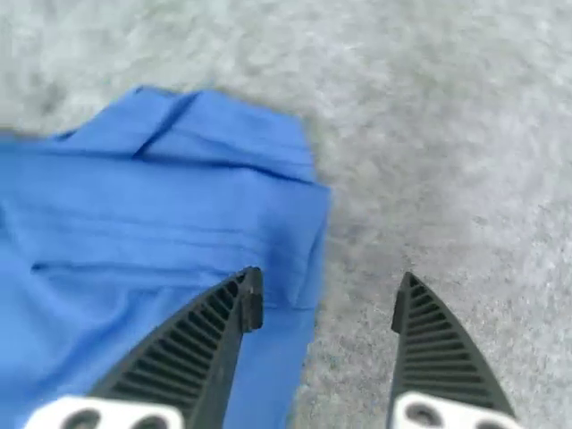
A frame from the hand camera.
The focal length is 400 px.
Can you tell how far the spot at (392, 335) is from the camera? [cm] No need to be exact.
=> 19 cm
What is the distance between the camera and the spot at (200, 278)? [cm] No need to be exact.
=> 17 cm
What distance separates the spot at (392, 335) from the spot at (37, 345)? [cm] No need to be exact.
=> 15 cm
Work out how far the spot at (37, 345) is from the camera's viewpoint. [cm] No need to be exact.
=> 15 cm
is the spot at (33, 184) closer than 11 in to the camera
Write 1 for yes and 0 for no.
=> 1
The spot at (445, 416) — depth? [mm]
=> 72 mm
